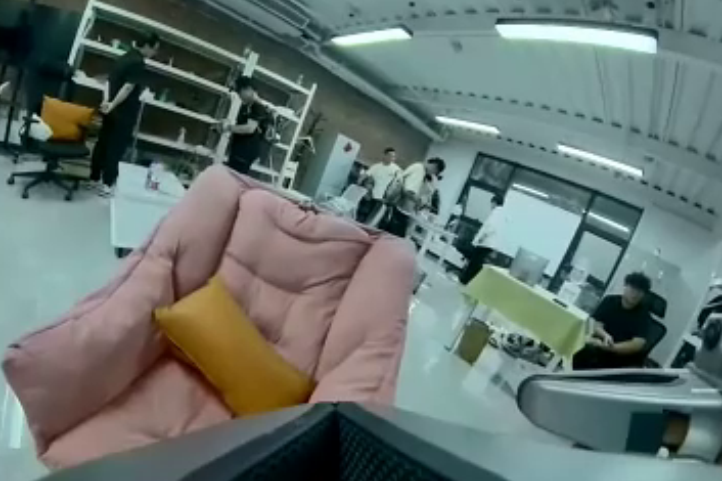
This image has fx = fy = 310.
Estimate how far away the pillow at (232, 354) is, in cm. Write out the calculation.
Real span ≈ 14.9 cm
Edges: (205, 379), (258, 331)
Span in the image = √((258 − 205)² + (379 − 331)²) = 72 px
Distance from the camera = focal length × real span ÷ span in the image = 310 × 14.9 ÷ 72 = 64.2 cm
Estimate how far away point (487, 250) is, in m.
5.29
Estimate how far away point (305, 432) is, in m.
0.09
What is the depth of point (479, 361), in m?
2.45
